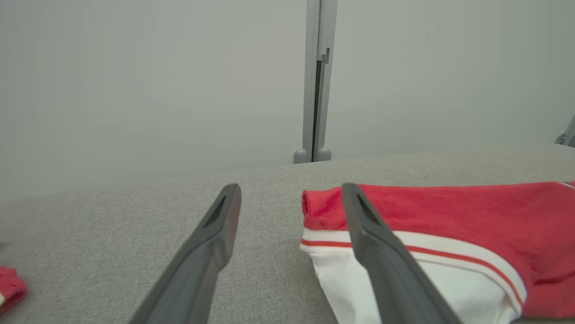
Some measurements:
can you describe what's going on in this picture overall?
a two-fingered gripper is held over a grey, fabric-like surface with a red and white cloth item on the right. a bit of something red and white also pokes in at the left edge. behind it all there's a plain pale grey backdrop with a metal post standing near the middle.
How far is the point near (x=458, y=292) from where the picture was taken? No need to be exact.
131 mm
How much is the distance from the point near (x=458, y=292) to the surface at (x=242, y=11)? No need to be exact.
620 mm
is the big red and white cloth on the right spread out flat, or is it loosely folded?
it's loosely folded rather than spread out flat.
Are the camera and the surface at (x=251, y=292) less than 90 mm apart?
no
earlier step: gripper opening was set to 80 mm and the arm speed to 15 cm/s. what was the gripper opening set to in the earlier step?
the gripper opening was set to 80 mm.
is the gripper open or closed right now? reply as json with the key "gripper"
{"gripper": "open"}
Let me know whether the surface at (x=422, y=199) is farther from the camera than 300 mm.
no
